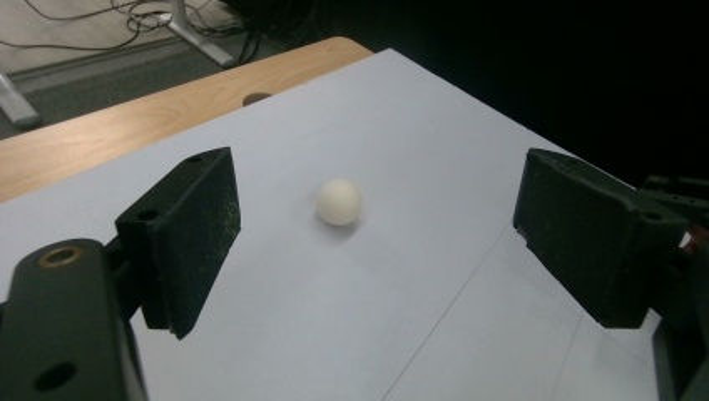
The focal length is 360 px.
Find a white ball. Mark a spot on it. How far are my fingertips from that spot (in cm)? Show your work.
Where the fingertips would meet: pixel (370, 184), depth: about 10.8 cm
White ball: pixel (338, 206), depth: about 30.0 cm
Forward = object depth - fingertip depth = 30.0 - 10.8 = 19.2 cm
Right of the fingertips: about -1.8 cm
Down from the fingertips: about 0.9 cm
Total distance = sqrt(forward^2 + right^2 + down^2) = sqrt(19.2^2 + (-1.8)^2 + 0.9^2) = 19.3 cm
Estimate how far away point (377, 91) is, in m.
0.497
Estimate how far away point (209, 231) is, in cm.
8.7
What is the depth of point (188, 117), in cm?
41.4
